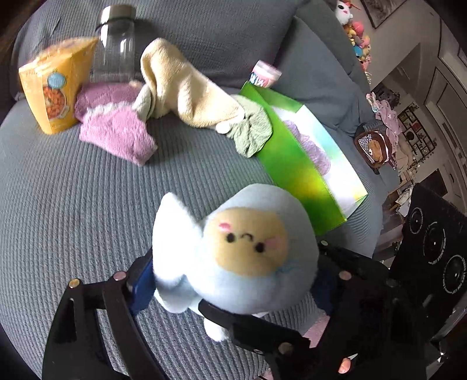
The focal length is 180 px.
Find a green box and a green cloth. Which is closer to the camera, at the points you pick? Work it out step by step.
Green box: at (298, 167), depth ≈ 23.0 cm
Green cloth: at (251, 131), depth ≈ 25.7 cm
Depths: 23.0 < 25.7
Closer to the camera: green box
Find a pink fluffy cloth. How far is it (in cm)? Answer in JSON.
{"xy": [117, 131], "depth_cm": 14.6}
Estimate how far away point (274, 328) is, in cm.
6.6
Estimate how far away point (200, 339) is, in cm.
11.8
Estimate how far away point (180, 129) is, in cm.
24.7
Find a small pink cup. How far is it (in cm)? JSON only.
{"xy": [263, 76], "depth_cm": 35.1}
